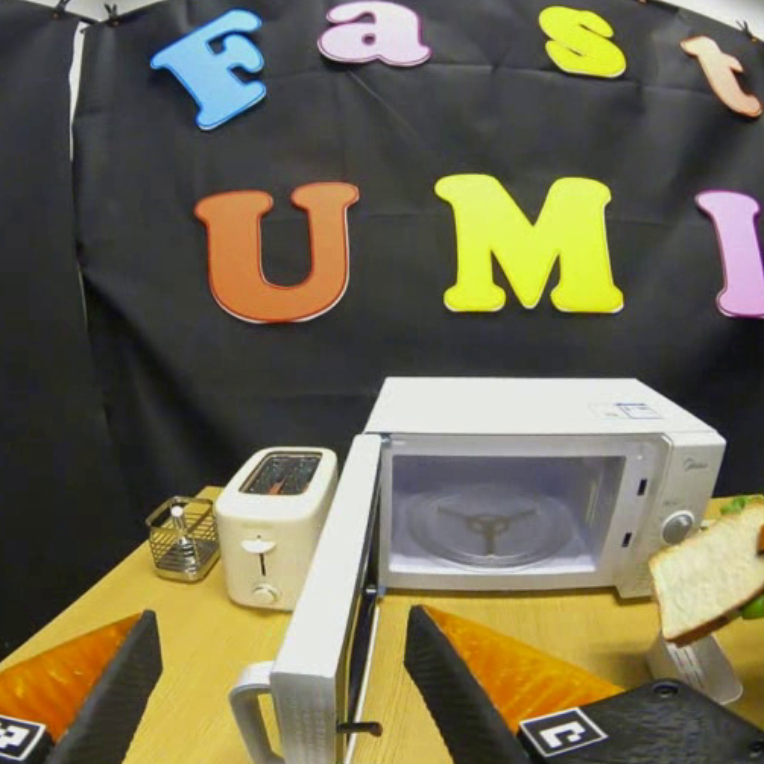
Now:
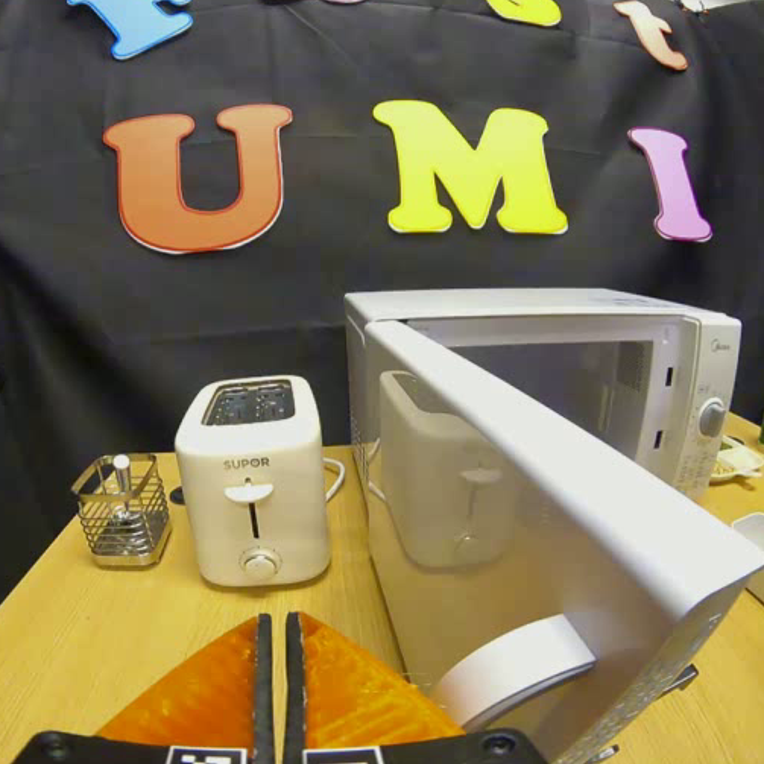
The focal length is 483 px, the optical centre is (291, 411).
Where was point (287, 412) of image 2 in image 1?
[307, 484]
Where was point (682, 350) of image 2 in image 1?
[656, 465]
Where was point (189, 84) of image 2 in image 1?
[266, 157]
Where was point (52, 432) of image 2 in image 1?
[151, 461]
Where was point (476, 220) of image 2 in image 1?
[529, 300]
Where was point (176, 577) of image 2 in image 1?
[213, 593]
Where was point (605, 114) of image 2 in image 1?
[673, 176]
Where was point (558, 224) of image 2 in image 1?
[613, 302]
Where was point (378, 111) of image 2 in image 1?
[440, 187]
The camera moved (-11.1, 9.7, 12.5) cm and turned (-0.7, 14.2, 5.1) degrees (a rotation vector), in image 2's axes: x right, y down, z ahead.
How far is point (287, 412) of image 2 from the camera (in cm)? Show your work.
Match in image 1: (307, 484)
Lens distortion: too large to triangulate
Depth by eye ≈ 40.6 cm
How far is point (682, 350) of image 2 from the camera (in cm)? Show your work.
Match in image 1: (656, 465)
Lens distortion: too large to triangulate
Depth by eye ≈ 36.6 cm
